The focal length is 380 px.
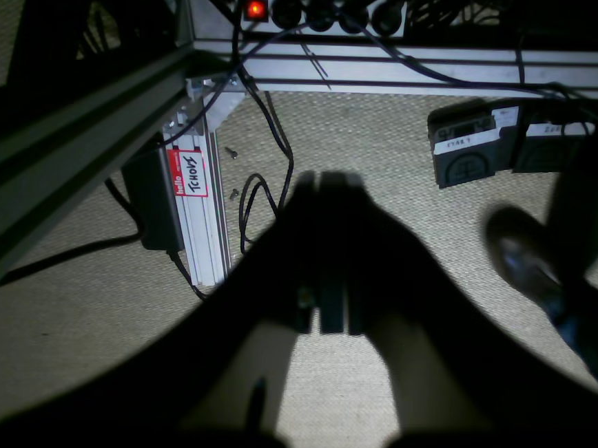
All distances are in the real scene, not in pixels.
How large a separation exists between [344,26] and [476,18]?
180 millimetres

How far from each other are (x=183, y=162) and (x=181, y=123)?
8.9cm

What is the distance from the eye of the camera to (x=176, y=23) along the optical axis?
448 mm

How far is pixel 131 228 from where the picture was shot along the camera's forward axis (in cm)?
76.3

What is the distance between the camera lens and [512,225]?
67.0 cm

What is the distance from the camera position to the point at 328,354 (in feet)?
3.075

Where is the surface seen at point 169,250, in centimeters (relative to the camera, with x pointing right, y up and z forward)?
(-22.9, -4.7, 70.4)

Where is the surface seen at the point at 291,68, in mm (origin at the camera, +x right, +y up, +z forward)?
(-8, 207, 503)

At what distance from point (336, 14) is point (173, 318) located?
72.0 cm

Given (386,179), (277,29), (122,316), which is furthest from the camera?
(122,316)

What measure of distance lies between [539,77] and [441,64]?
13.8 centimetres

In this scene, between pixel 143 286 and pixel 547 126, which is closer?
pixel 547 126

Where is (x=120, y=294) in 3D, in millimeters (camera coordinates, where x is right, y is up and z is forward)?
(-379, -153, 861)

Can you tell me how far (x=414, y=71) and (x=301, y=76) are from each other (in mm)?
153

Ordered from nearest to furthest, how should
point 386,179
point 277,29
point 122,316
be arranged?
point 277,29
point 386,179
point 122,316

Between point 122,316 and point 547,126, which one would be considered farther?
point 122,316

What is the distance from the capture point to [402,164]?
2.083ft

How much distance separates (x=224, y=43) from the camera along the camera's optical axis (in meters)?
0.480

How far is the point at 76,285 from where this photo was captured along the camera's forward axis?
85.0cm

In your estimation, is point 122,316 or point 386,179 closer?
point 386,179

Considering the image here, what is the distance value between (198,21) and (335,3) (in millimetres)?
168

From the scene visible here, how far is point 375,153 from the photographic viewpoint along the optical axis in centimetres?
62.7

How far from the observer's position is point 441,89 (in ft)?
1.642
